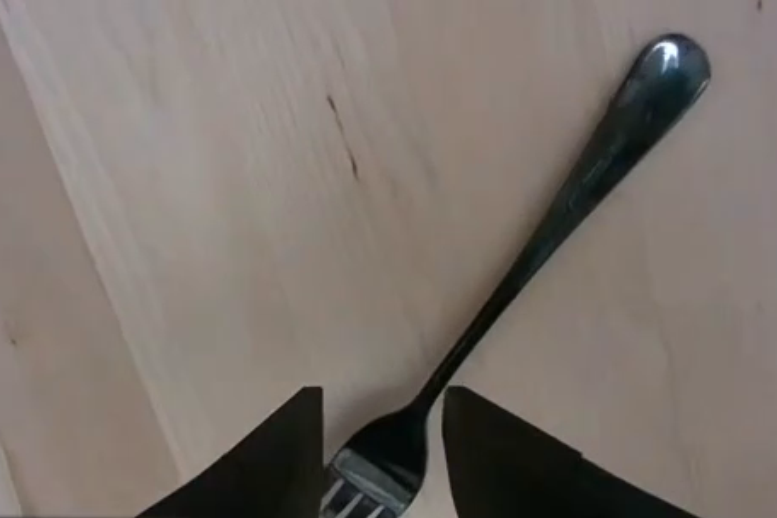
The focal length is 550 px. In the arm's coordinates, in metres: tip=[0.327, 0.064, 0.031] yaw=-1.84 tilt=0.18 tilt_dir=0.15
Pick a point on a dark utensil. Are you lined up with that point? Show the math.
Dark utensil: at (377, 467)
Where the gripper would land: (379, 353)
Error right in the picture ≈ 0.000 m
Error up in the picture ≈ -0.029 m
Picture right, in the arm's axes = (cos(yaw), sin(yaw)) = (cos(-1.84), sin(-1.84)) = (-0.266, -0.964)
Picture up, in the arm's axes = (-sin(yaw), cos(yaw)) = (0.964, -0.266)
Move = error right · picture right + error up · picture up = 0.000 · (-0.266, -0.964) + (-0.029) · (0.964, -0.266) = (-0.028, 0.008) m
New position = tip + move = (0.327, 0.064) + (-0.028, 0.008) = (0.299, 0.072) m
Distance to move = √((-0.028)² + 0.008²) = 0.029 m
Lined up (within 0.02 m)? 0.029 ≥ 0.02, so no
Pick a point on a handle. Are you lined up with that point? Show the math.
Handle: at (668, 77)
Where the gripper would land: (379, 353)
Error right in the picture ≈ 0.069 m
Error up in the picture ≈ 0.070 m
Picture right, in the arm's axes = (cos(yaw), sin(yaw)) = (cos(-1.84), sin(-1.84)) = (-0.266, -0.964)
Picture up, in the arm's axes = (-sin(yaw), cos(yaw)) = (0.964, -0.266)
Move = error right · picture right + error up · picture up = 0.069 · (-0.266, -0.964) + 0.070 · (0.964, -0.266) = (0.049, -0.085) m
New position = tip + move = (0.327, 0.064) + (0.049, -0.085) = (0.376, -0.021) m
Distance to move = √(0.049² + (-0.085)²) = 0.098 m
Lined up (within 0.02 m)? 0.098 ≥ 0.02, so no
